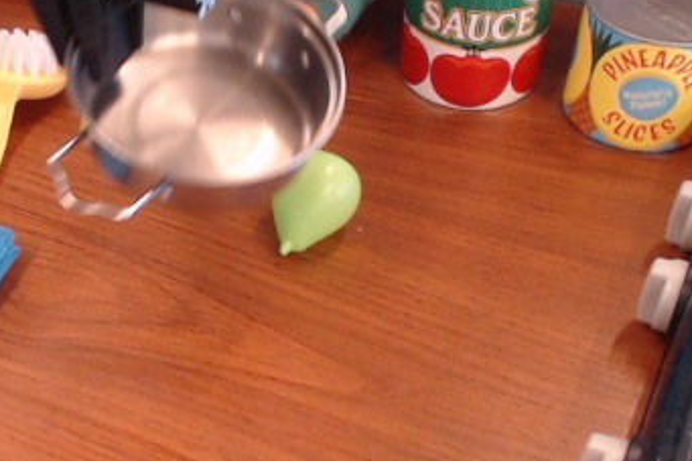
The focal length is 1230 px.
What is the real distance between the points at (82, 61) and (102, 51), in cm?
2.6
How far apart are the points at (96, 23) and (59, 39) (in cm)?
2.4
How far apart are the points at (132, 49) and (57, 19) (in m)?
0.03
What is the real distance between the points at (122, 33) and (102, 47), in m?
0.01
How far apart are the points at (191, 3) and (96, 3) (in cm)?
3.4
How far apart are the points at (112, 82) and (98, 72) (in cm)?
0.6
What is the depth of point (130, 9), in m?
0.43
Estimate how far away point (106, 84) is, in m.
0.45
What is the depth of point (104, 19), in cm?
42.0
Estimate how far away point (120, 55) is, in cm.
43.5
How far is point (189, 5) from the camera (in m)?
0.41
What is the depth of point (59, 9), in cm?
43.7
